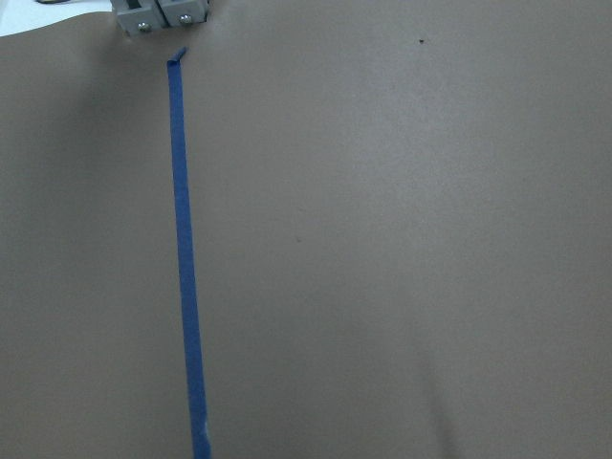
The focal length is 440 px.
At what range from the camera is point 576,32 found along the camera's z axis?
0.322 meters

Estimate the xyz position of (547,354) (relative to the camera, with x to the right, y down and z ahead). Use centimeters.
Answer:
(13.8, 7.2, 25.3)

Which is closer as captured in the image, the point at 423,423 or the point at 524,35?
the point at 423,423

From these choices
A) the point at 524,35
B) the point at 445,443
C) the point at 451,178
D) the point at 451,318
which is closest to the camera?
the point at 445,443

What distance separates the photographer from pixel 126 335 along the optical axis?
27.4cm

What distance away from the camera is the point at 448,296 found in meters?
0.267

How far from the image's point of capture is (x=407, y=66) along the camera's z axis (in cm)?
32.3

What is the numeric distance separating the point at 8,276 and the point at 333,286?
0.706 feet

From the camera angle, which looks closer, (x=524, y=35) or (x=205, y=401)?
(x=205, y=401)

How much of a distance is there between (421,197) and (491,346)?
0.328 feet

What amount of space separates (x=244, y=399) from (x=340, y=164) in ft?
0.527

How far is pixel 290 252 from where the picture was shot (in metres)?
0.284

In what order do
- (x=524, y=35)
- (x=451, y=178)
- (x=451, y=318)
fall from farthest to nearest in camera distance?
(x=524, y=35), (x=451, y=178), (x=451, y=318)

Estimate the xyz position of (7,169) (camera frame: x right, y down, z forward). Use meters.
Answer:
(-0.218, -0.042, 0.320)

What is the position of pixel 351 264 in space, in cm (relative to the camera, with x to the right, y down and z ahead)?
(2.8, 2.3, 27.8)

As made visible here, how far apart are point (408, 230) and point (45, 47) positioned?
12.61 inches

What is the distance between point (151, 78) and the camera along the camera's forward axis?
0.336 meters

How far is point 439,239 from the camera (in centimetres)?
27.9

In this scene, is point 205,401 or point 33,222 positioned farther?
point 33,222

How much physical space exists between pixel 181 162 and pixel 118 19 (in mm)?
124

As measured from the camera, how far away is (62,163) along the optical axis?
12.51 inches

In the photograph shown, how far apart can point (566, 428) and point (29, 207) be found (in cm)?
36.4

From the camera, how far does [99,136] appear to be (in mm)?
323
